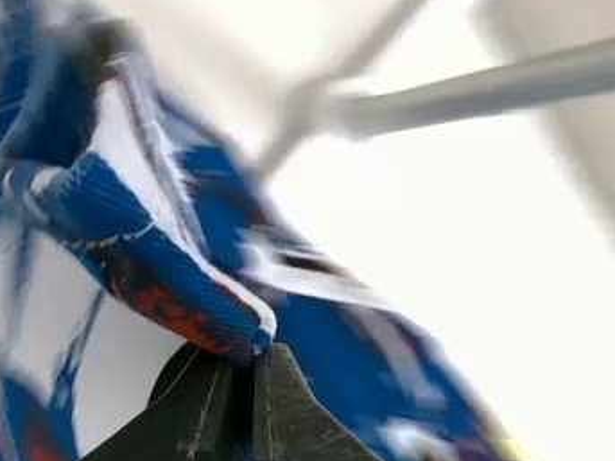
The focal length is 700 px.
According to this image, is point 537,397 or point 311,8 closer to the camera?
point 311,8

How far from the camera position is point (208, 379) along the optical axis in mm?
114

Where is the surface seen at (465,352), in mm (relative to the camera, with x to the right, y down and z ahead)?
(130, 102, 583)

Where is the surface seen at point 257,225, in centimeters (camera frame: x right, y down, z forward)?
(-3.2, -0.3, 43.7)

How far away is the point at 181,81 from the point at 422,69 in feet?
0.699

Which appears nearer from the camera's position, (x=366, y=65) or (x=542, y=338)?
(x=366, y=65)

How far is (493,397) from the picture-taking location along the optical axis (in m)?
0.601

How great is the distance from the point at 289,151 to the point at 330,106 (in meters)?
0.040

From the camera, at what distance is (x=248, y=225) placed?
0.433m

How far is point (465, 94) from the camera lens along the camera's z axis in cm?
37.7

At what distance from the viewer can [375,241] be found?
1.748 feet

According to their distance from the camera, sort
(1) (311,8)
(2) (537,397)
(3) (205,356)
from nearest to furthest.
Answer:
1. (3) (205,356)
2. (1) (311,8)
3. (2) (537,397)

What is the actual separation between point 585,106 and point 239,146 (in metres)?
0.308

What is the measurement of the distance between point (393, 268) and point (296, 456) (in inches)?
18.30

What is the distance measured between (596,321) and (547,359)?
0.273 ft

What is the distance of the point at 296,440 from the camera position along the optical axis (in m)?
0.088

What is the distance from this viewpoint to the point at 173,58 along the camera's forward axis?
1.455ft

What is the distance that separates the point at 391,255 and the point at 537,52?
20.8 cm

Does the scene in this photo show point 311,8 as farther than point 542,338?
No

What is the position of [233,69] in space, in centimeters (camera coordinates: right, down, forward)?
(-4.9, -10.6, 46.9)

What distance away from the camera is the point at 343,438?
8.9 centimetres

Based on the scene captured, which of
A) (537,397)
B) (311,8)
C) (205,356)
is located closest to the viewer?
(205,356)

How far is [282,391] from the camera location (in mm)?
108
